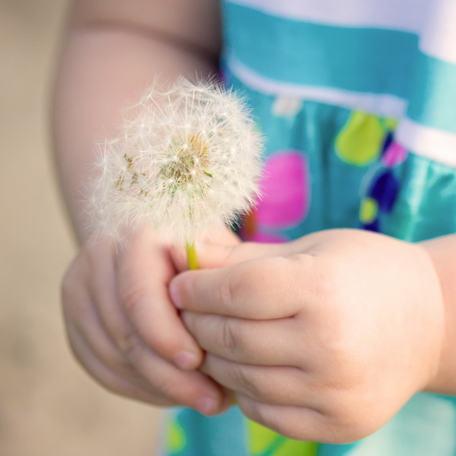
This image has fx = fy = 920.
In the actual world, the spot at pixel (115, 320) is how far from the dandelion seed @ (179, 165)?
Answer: 61 millimetres
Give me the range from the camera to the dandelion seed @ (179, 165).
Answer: 219 millimetres
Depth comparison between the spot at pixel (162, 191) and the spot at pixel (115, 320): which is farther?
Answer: the spot at pixel (115, 320)
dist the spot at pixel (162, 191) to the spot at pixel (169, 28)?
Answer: 111 millimetres
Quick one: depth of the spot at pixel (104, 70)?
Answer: 310 millimetres
